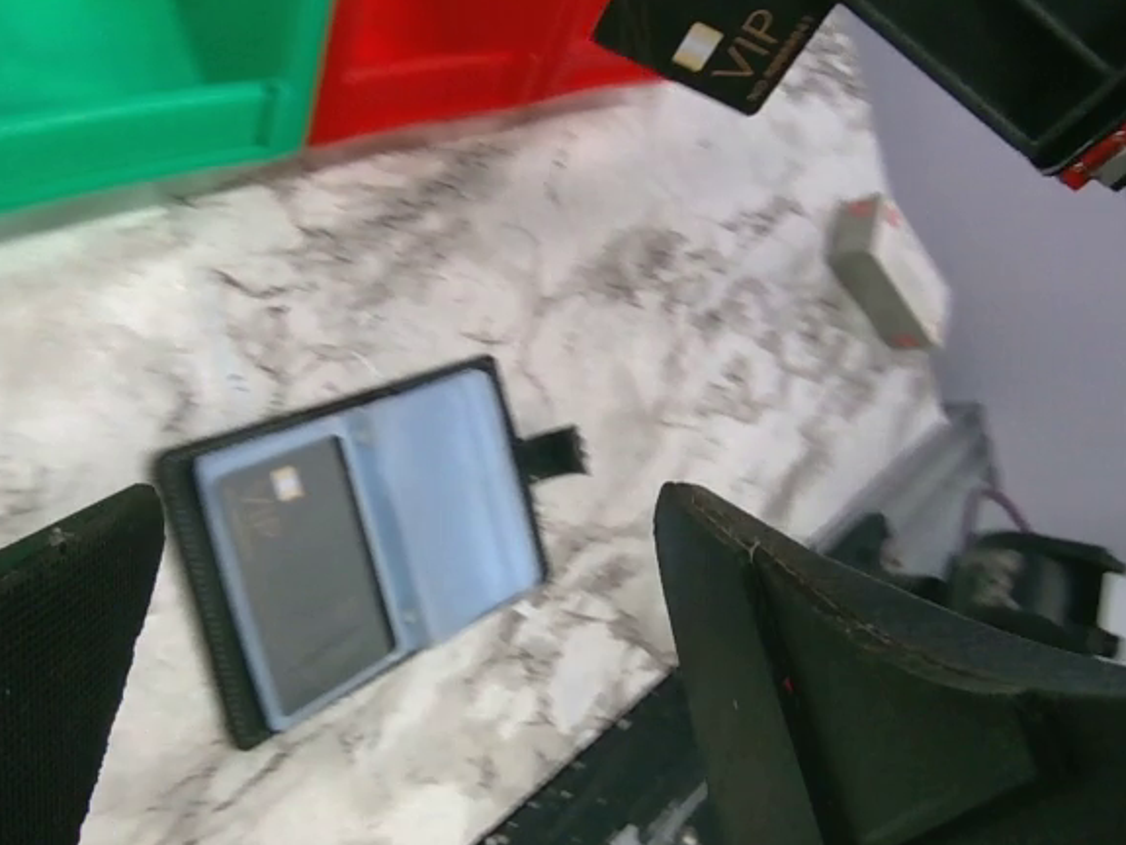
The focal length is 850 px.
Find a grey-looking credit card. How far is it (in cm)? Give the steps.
Pixel: (288, 507)
Opposite edges: (274, 457), (339, 684)
Apparent span = sqrt((339 - 274)^2 + (684 - 457)^2) = 236 px
Actual span: about 8.5 cm
Distance = focal length * actual span / apparent span = 850 * 8.5 / 236 = 30.6 cm
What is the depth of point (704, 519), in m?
0.124
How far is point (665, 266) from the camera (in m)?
0.467
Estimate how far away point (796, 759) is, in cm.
9.2
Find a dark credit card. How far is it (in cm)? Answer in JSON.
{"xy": [714, 12], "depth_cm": 21.9}
